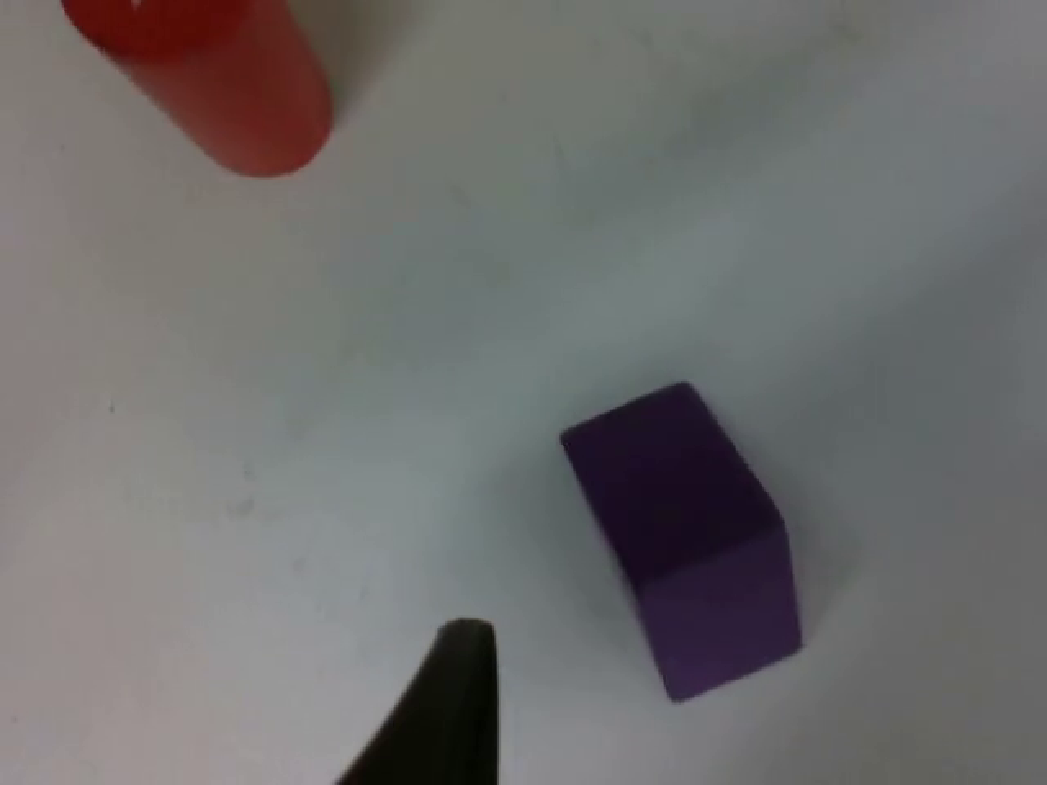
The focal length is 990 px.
the block physical width ... 29 mm
max dimension of the block ... 59 mm
